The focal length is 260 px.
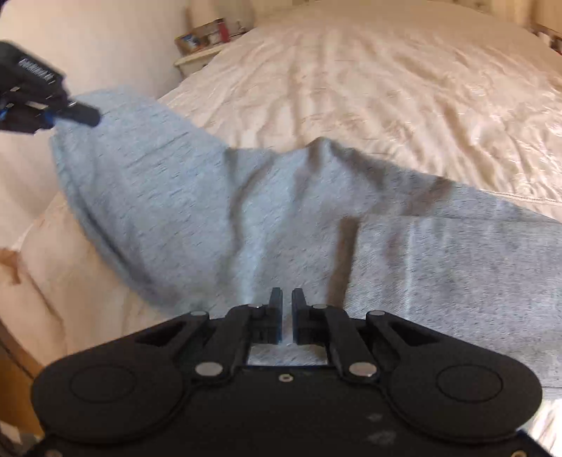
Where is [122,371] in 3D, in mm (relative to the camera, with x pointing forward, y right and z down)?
(47, -40, 35)

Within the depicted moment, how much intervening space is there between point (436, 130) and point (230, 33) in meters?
1.697

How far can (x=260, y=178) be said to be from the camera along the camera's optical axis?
10.78 inches

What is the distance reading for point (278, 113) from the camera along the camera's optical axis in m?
0.410

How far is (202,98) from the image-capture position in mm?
543

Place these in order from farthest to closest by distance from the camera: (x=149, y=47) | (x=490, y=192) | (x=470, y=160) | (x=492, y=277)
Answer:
(x=149, y=47) > (x=470, y=160) > (x=490, y=192) > (x=492, y=277)

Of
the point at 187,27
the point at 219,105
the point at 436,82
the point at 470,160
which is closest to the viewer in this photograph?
the point at 470,160

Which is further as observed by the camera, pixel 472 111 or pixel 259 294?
pixel 472 111

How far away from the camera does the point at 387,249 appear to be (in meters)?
0.208

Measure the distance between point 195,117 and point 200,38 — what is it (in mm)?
1430

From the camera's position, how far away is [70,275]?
28.7 cm

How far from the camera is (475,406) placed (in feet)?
0.112

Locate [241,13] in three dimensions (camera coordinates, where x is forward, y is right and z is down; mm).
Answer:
(1263, -310, -1438)

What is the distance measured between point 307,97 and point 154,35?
1.417m

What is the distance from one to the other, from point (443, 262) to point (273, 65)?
0.646m

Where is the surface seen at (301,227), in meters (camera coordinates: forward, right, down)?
(0.240, 0.013, -0.001)

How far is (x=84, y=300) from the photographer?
0.830ft

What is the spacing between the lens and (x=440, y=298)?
0.172 metres

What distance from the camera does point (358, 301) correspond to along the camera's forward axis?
189 millimetres

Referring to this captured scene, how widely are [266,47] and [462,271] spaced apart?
93.5cm

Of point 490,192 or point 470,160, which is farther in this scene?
point 470,160

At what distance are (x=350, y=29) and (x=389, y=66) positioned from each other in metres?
0.488

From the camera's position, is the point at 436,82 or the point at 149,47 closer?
the point at 436,82
